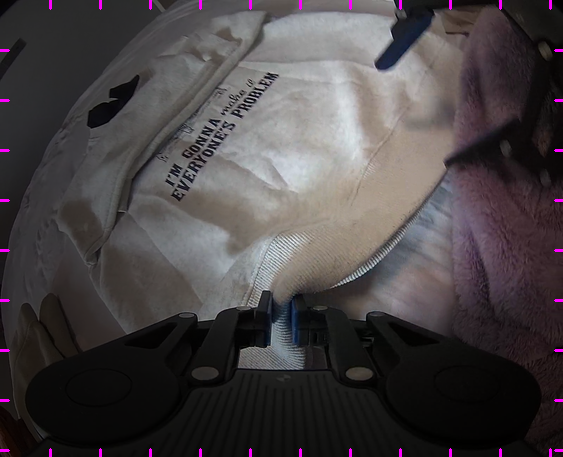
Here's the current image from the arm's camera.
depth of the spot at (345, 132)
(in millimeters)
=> About 238 mm.
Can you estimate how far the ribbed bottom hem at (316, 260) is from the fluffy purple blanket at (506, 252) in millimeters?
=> About 110 mm.
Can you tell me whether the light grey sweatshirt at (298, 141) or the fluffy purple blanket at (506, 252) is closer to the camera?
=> The fluffy purple blanket.
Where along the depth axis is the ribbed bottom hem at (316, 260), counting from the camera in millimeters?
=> About 144 mm.
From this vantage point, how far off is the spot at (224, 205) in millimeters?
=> About 259 mm.
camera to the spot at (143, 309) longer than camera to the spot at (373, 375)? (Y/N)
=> Y.
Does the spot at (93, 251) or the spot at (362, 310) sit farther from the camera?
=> The spot at (93, 251).
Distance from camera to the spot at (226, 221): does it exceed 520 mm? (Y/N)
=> N.
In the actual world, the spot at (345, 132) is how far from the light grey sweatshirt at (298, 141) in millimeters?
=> About 47 mm.
